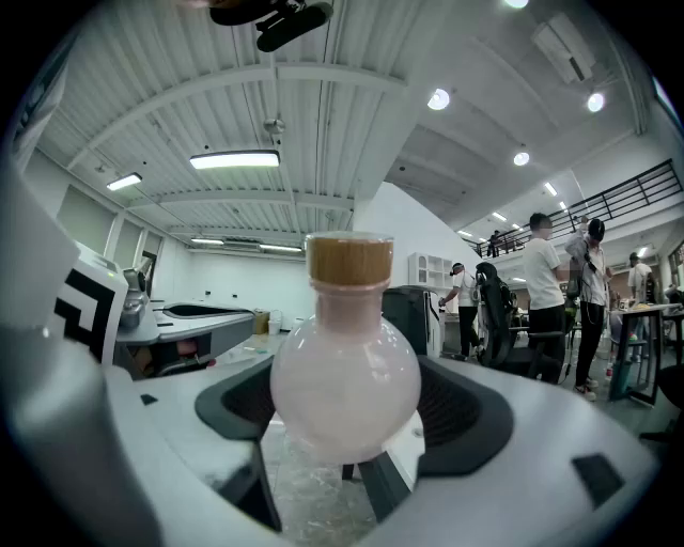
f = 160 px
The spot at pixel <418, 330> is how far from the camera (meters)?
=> approx. 1.56 m
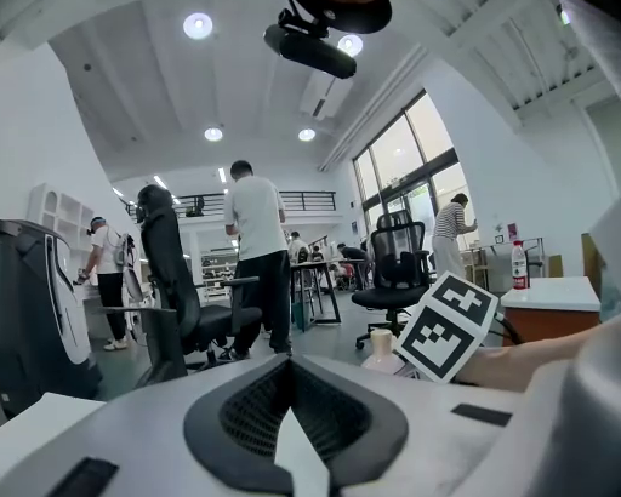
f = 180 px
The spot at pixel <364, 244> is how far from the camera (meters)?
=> approx. 6.55 m
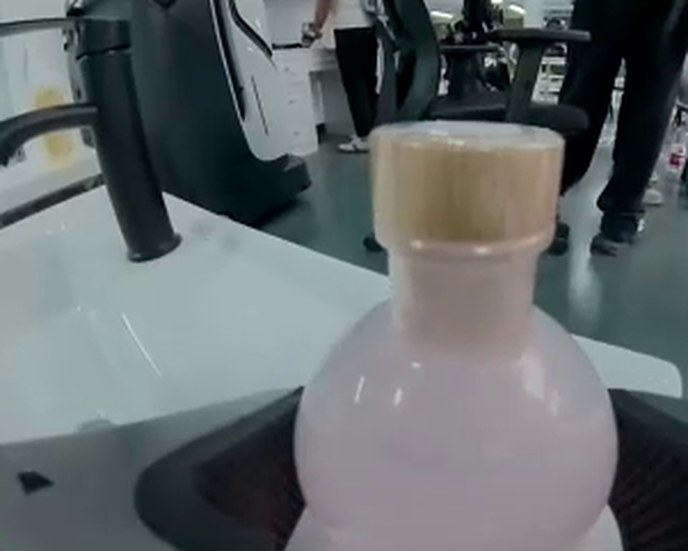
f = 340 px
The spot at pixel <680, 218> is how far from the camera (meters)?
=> approx. 1.04 m
